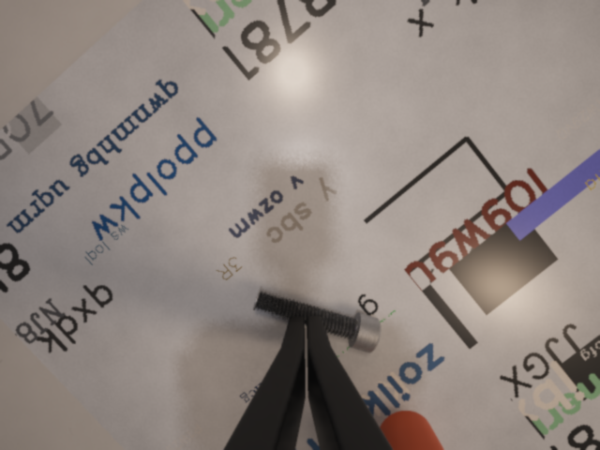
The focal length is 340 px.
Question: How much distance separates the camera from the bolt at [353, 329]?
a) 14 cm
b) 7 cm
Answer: a)

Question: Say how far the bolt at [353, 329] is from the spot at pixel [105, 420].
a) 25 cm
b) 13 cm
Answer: b)

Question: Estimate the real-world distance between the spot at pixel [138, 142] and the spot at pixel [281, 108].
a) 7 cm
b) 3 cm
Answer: a)

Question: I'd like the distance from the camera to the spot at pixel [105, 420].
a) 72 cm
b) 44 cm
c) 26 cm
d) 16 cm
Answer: d)

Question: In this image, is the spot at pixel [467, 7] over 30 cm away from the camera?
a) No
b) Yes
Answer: a)

